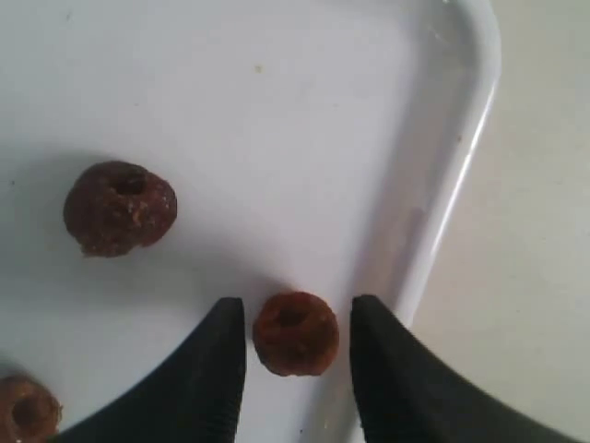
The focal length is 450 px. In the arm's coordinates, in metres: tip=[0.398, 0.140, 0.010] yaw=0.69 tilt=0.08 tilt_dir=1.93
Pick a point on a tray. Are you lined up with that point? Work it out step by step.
Tray: at (310, 128)
Where the gripper would land: (297, 305)
Gap right in the image ≈ 0.003 m
Gap up in the image ≈ 0.049 m
Image right, in the arm's axes = (cos(yaw), sin(yaw)) = (cos(0.69), sin(0.69)) = (0.771, 0.637)
Image up, in the arm's axes = (-sin(yaw), cos(yaw)) = (-0.637, 0.771)
Move = gap right * image right + gap up * image up = 0.003 * (0.771, 0.637) + 0.049 * (-0.637, 0.771) = (-0.029, 0.040) m
New position = tip + move = (0.398, 0.140) + (-0.029, 0.040) = (0.369, 0.180) m
Length of the move = sqrt((-0.029)^2 + 0.040^2) = 0.049 m
Lined up (within 0.02 m)? 0.049 >= 0.02, so no
